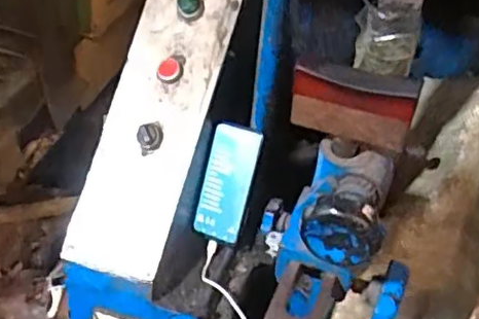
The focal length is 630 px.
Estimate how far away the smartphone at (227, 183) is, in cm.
85.6
